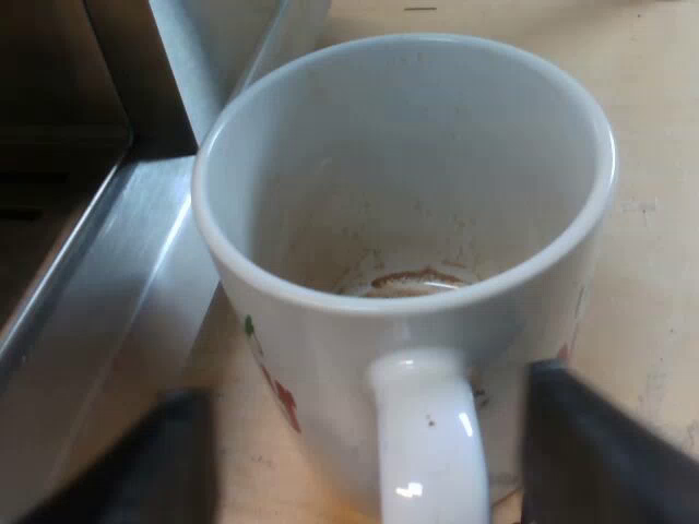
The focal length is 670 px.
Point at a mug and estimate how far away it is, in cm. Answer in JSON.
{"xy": [404, 197], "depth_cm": 18.7}
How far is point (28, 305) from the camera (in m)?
0.167
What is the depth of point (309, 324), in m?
0.117
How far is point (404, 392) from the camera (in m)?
0.113
